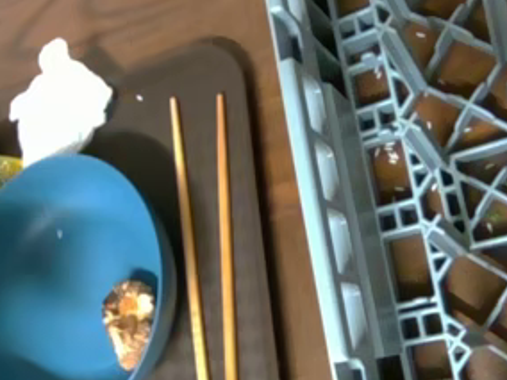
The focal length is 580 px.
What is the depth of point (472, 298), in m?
0.34
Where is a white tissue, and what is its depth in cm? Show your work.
Location: (58, 109)
Edge pixels: (29, 87), (85, 145)
Size in pixels = sqrt((85 - 29)**2 + (145 - 87)**2) = 81 px
True size ~ 6.5 cm
Distance from the camera = focal length * true size / size in pixels = 580 * 6.5 / 81 = 46.5 cm
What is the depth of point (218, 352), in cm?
40.9
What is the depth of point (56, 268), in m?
0.48
